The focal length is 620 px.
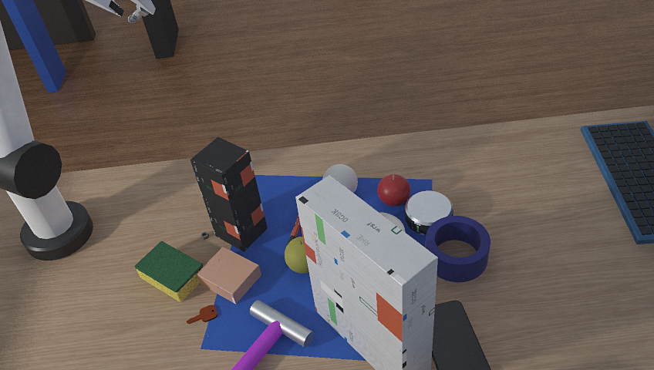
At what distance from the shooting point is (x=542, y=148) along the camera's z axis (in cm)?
122.6

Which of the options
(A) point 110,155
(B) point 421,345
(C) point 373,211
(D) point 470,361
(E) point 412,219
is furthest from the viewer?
(A) point 110,155

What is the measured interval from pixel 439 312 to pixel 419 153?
382 millimetres

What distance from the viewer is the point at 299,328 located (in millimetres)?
952

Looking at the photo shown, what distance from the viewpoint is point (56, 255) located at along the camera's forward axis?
1120 millimetres

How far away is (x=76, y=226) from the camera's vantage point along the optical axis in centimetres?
113.9

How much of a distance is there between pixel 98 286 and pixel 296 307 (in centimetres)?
35.8

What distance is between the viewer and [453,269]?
3.267 feet

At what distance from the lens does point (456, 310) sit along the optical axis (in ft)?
3.187

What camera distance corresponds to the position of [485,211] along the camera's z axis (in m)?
1.122

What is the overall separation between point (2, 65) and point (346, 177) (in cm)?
58.7

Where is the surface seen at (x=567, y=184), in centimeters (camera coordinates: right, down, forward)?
(45.0, -0.1, 115.1)

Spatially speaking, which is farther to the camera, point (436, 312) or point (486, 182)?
point (486, 182)

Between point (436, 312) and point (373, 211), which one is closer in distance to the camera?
point (373, 211)

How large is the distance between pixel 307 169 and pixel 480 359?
51.5cm

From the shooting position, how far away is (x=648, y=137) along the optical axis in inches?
47.12

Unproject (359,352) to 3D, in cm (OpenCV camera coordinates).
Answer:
(4.9, 25.6, 94.0)
